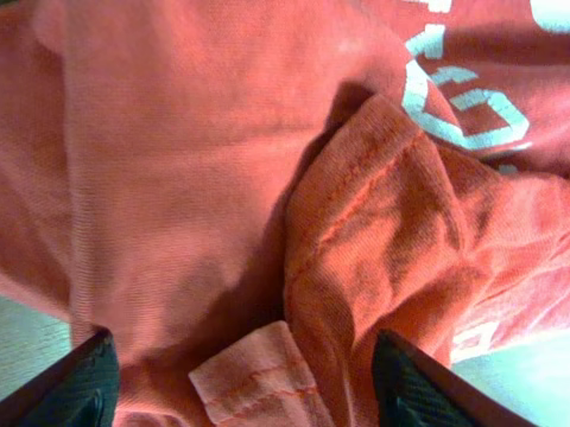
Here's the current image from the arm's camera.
[request] How far does the point at (x=179, y=21) lie from the point of view of this shot?
[reply] 8 cm
[request] How far off is the point at (x=182, y=193) from whoever took this picture?
[reply] 9 cm
[request] Measure how far the point at (x=456, y=177) and the point at (x=297, y=132) are from each other.
[reply] 4 cm
